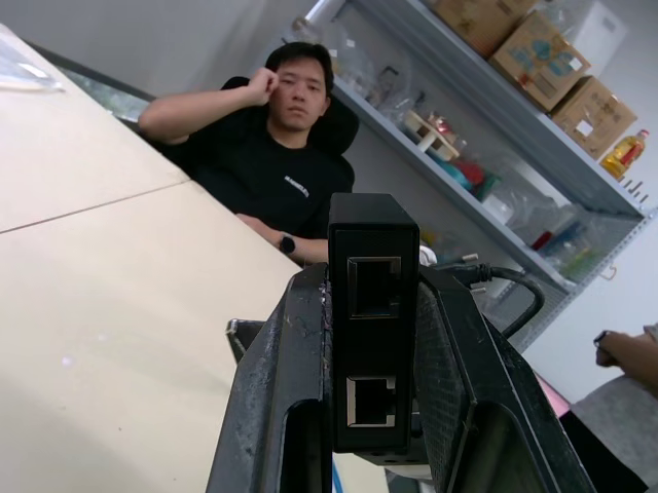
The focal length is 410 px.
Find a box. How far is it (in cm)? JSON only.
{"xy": [372, 329], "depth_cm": 8.9}
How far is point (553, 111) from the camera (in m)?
1.479
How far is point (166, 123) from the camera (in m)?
0.936
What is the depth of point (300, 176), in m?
1.104
